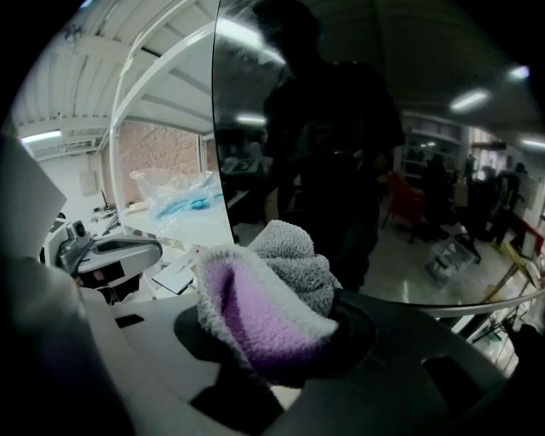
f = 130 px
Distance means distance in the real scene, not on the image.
**The spot at (169,216) from the spot at (176,209), distance?**
0.9 in

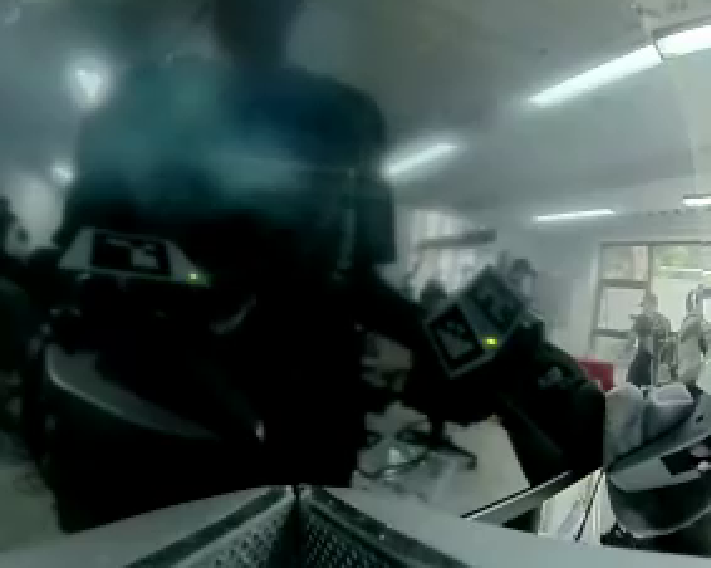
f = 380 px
**The spot at (146,549) from the spot at (300,546), distance?**
1.9 in

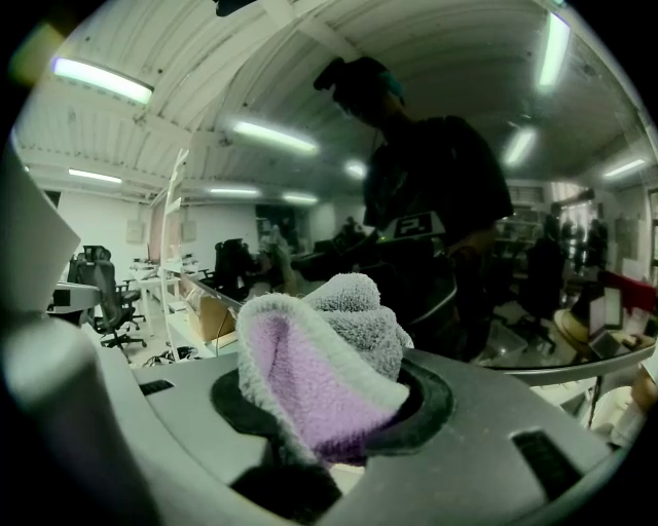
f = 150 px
**The spot at (212,313) from the spot at (208,338), distance?**
5.9 in

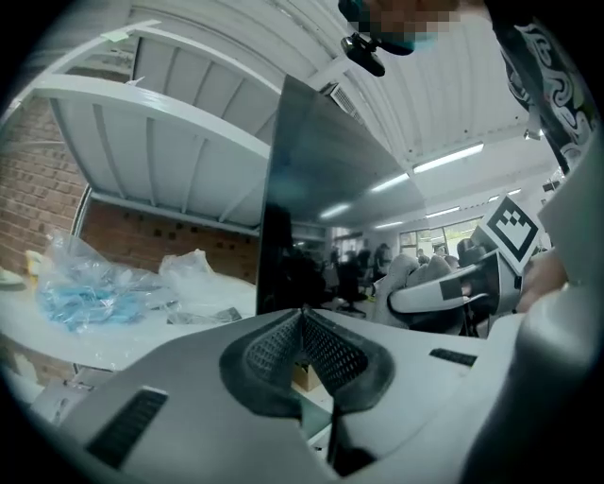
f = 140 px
**The spot at (185,265) from the spot at (407,281), distance?**
17.2 in

